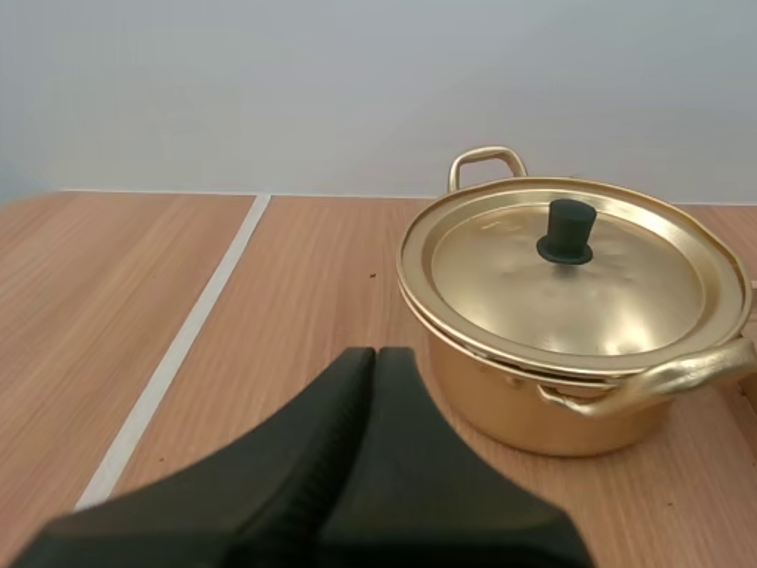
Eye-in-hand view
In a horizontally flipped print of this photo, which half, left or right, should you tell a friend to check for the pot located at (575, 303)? left
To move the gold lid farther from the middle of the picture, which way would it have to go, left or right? right
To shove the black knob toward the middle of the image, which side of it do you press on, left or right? right
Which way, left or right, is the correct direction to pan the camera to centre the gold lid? right
